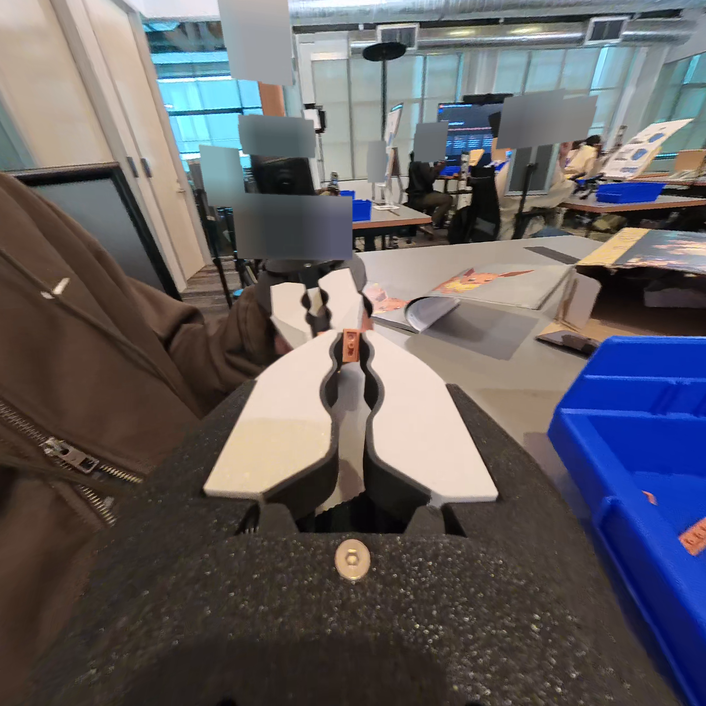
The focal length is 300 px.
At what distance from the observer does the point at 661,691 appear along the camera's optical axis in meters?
0.041

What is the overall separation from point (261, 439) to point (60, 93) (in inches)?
126.55

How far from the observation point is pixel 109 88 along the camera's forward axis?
235.1cm

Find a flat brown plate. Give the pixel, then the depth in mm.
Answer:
(350,345), 137 mm

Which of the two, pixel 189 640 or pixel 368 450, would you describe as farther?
pixel 368 450

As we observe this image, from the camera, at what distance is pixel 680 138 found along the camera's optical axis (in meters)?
4.919

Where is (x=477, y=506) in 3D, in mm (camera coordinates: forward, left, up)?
(62, -26, -32)

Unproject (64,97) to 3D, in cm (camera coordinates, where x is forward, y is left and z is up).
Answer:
(200.8, 195.6, 172.9)

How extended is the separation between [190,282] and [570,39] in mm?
7027

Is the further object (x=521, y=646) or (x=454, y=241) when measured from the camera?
(x=454, y=241)

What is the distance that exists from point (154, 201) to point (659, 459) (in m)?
3.676

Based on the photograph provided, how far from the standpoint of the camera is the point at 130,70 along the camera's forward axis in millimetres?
2767

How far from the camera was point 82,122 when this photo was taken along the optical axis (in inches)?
84.41

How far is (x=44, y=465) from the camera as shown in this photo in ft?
0.616

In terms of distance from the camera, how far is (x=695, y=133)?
4790 mm

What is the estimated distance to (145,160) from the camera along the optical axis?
270.7cm

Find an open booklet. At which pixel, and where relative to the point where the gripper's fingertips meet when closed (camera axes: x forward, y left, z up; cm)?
(477,293), offset (18.3, -13.9, 5.7)

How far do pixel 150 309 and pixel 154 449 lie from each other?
0.754ft

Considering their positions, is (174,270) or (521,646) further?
(174,270)
